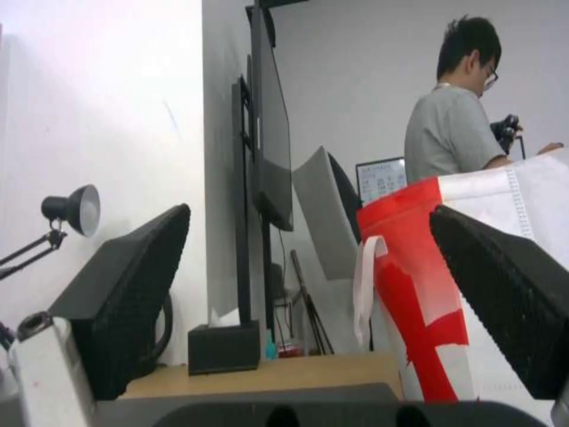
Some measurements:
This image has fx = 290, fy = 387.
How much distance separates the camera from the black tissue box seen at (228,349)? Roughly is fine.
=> 83cm
